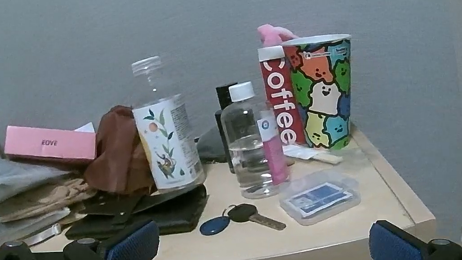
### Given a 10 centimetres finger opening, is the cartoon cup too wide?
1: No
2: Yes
1

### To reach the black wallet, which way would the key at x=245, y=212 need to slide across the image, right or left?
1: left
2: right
1

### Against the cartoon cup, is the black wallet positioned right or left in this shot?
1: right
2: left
2

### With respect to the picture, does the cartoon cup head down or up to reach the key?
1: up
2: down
2

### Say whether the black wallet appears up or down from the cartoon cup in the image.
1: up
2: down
2

